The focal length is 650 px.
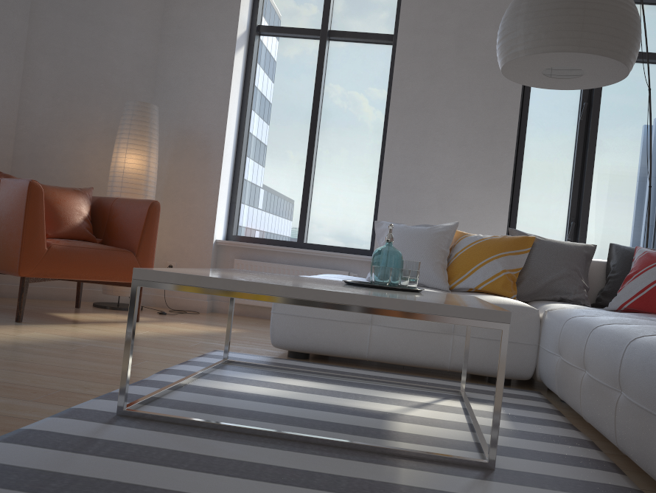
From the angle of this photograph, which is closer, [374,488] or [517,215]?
[374,488]

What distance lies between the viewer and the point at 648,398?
5.54 ft

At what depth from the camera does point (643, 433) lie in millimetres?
1700

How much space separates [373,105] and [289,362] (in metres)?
3.07

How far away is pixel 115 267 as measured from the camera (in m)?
4.03

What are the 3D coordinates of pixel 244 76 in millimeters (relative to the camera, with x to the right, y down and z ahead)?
(-722, -1468, 5671)

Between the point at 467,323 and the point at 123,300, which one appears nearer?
the point at 467,323

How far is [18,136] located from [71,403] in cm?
339

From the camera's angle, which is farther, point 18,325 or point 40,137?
point 40,137

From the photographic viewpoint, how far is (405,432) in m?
2.08

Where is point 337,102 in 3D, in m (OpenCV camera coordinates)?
(0.08, -1.25, 5.69)

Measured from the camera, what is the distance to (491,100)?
5061 millimetres

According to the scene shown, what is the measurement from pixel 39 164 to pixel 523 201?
12.6 ft

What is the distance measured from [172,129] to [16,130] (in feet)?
3.80

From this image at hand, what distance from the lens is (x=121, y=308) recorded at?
4.81 metres

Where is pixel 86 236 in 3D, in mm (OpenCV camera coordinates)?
(-1525, -63, 4159)

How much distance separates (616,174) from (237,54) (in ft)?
10.8

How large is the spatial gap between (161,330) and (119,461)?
2.50 meters

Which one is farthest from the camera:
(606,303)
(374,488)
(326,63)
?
(326,63)

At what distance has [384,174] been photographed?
5.15 meters

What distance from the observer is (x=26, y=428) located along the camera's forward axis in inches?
67.2

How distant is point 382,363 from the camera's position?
3.60 metres

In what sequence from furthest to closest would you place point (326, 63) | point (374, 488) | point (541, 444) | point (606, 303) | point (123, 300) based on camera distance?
1. point (326, 63)
2. point (123, 300)
3. point (606, 303)
4. point (541, 444)
5. point (374, 488)
